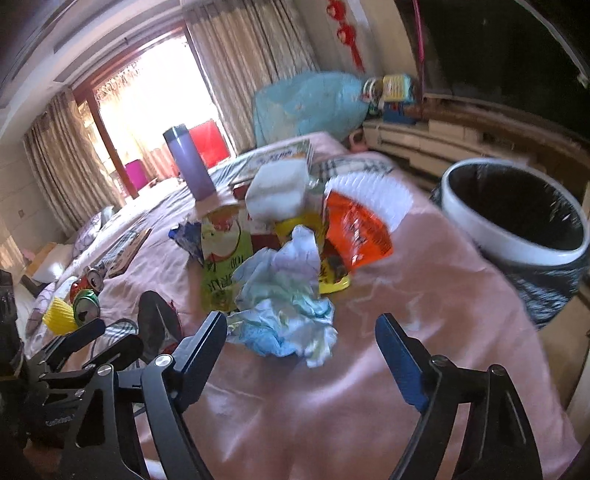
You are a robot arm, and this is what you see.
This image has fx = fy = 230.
how much deeper in the frame is the point at 284,139 than the point at 379,243
(in centimetres) -> 138.5 centimeters
Tell me the distance between the camera and the point at 250,105. (in centimetres) -> 178.8 centimeters
What's the range from the camera to the point at 452,99? (in centimetres) -> 78.7 centimeters
am i right that the point at 471,138 is further from camera than the point at 478,231
Return a boolean. -> true
